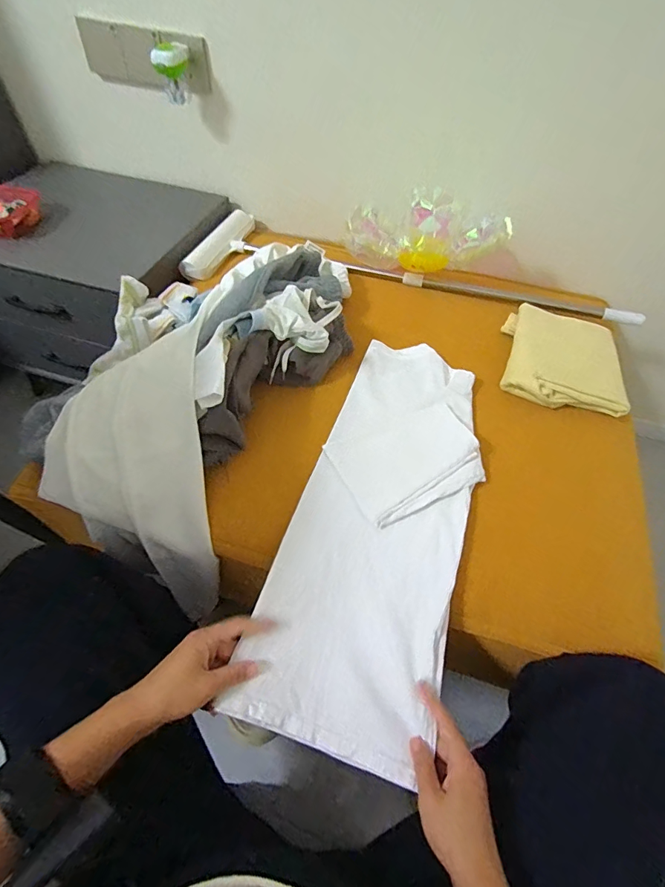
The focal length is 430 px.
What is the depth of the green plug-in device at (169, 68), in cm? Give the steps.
Opposite edges: (175, 42), (172, 103)
Actual span ~ 11.2 cm
Span in the image = sqrt((175 - 172)**2 + (103 - 42)**2) = 61 px
Distance from the camera = focal length * actual span / span in the image = 430 * 11.2 / 61 = 79.0 cm
